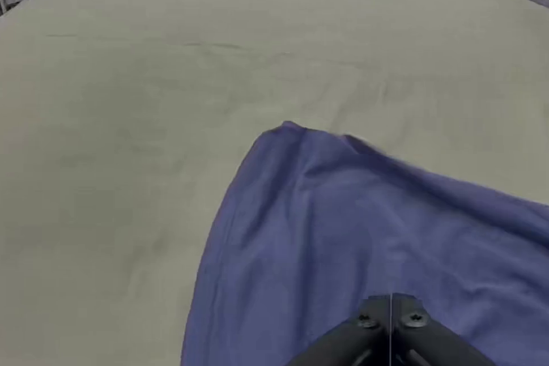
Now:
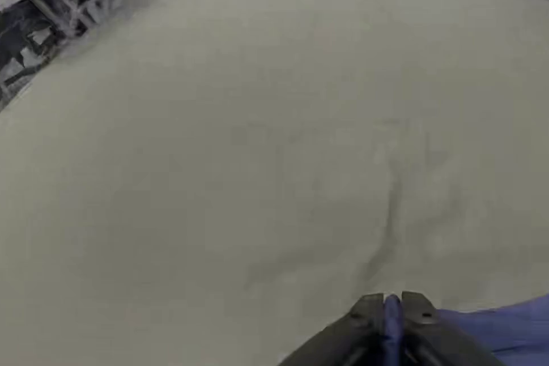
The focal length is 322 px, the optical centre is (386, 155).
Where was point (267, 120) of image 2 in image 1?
[240, 43]
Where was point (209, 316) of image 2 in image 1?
[127, 197]
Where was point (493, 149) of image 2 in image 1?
[459, 105]
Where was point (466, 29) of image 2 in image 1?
[459, 11]
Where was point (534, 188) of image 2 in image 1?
[495, 146]
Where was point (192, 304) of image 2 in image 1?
[115, 183]
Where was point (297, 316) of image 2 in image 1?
[212, 210]
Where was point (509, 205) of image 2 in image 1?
[465, 155]
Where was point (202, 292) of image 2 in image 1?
[128, 174]
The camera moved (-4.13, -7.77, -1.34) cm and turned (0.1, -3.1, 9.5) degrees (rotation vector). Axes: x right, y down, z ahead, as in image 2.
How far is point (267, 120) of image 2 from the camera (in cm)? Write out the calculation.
Same point in image 1: (240, 43)
Lens distortion: too large to triangulate
Depth ≈ 45.5 cm
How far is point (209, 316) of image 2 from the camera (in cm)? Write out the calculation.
Same point in image 1: (127, 197)
Lens distortion: too large to triangulate
Depth ≈ 24.9 cm
